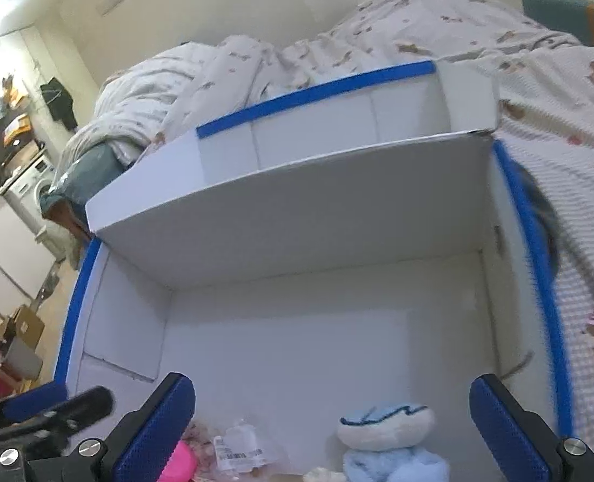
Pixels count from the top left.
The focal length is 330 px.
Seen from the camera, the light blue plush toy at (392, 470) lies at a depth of 14.9 cm.
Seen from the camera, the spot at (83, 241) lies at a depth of 54.8 cm.
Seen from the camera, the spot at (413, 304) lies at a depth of 24.6 cm.
